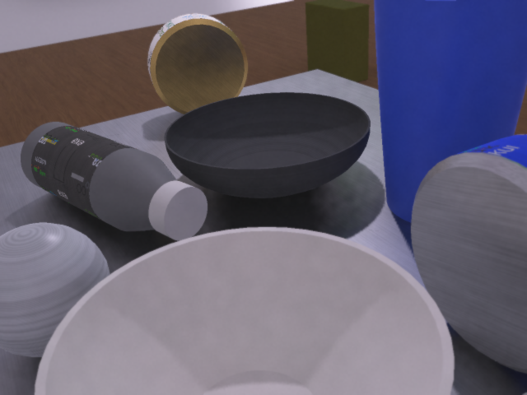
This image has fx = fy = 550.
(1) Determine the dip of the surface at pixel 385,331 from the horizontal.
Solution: 50 degrees
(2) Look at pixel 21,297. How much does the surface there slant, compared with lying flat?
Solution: 63 degrees
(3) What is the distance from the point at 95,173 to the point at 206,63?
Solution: 20 centimeters
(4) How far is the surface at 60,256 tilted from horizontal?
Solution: 38 degrees
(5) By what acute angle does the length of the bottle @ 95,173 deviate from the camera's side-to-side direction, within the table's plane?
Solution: 42 degrees
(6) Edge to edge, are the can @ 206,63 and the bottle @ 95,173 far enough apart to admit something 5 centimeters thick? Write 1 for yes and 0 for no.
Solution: 1
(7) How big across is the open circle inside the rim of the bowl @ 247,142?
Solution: 13 centimeters
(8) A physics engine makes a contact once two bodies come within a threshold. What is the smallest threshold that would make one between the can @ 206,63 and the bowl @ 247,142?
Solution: 7 centimeters
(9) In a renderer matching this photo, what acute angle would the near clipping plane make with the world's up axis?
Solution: 28 degrees
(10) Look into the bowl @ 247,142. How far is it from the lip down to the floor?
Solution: 3 centimeters
